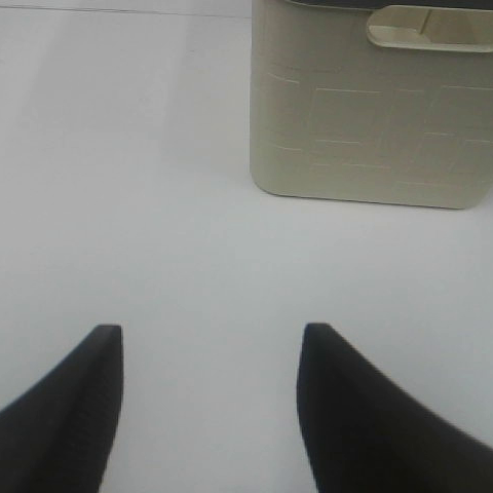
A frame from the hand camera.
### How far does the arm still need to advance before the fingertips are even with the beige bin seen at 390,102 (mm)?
248 mm

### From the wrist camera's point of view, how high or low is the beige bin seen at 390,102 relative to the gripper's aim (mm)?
28 mm up

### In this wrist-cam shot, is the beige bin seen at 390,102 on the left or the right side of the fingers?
Right

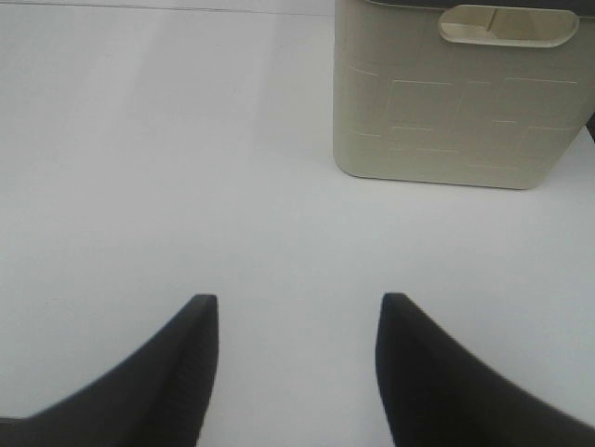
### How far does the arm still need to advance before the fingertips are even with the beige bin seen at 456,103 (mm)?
254 mm

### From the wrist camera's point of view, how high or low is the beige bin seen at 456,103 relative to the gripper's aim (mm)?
19 mm up

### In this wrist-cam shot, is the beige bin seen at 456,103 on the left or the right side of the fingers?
Right

